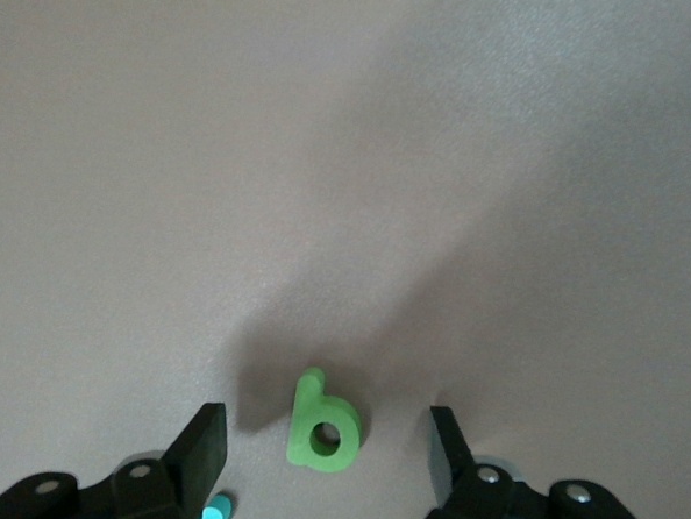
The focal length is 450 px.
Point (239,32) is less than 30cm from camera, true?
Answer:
Yep
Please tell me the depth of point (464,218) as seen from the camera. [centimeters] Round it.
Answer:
Approx. 15cm
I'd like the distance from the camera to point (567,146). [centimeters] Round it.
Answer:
Approx. 14cm
